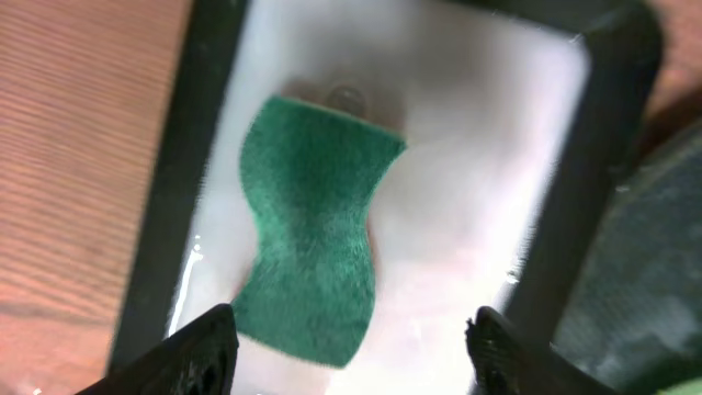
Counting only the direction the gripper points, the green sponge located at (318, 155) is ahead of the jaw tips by 7.5 centimetres.
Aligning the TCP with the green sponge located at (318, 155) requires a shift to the left.
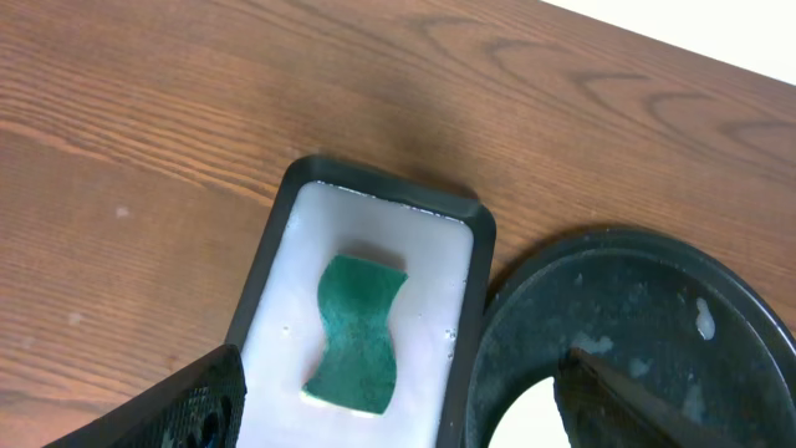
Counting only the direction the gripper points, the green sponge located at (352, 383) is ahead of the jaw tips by 15.0 centimetres.
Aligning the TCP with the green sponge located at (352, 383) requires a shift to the left.
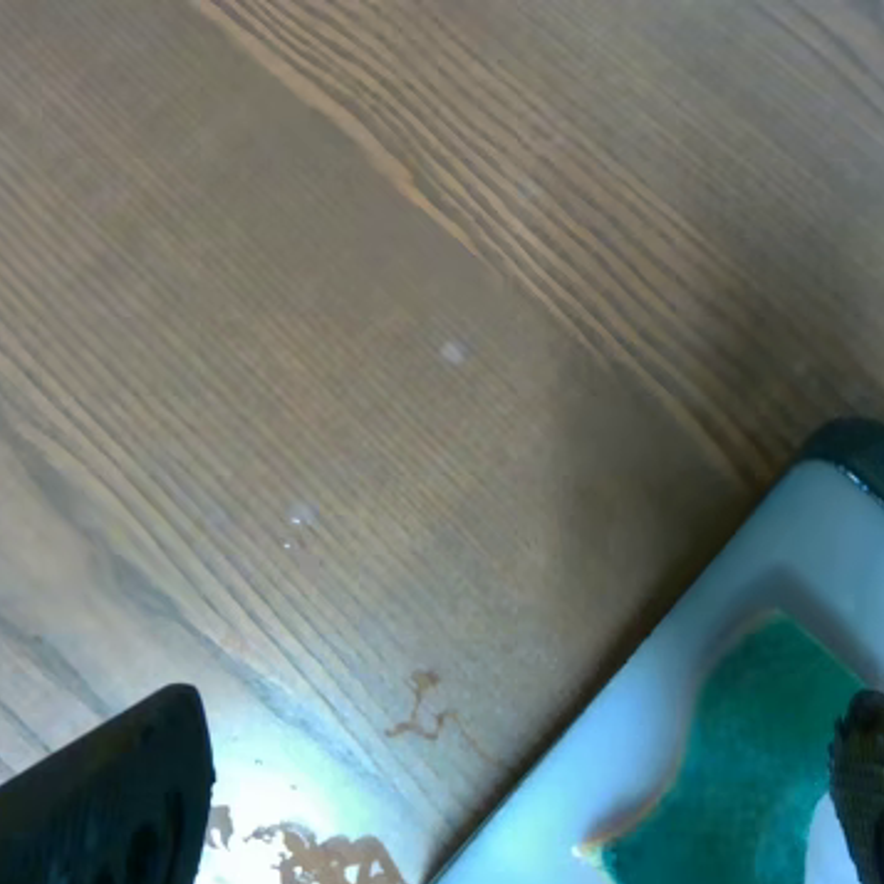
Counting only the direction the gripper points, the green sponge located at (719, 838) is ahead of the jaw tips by 11.7 centimetres.
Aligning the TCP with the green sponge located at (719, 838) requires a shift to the right.
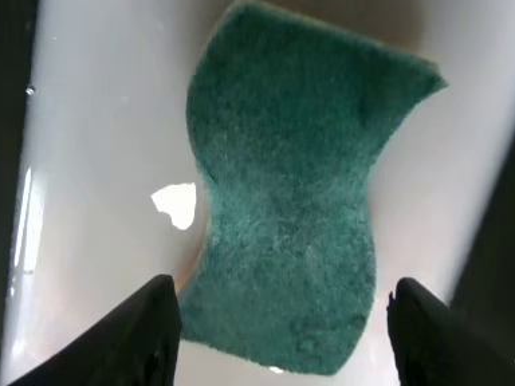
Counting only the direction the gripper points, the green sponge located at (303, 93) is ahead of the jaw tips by 4.7 centimetres.
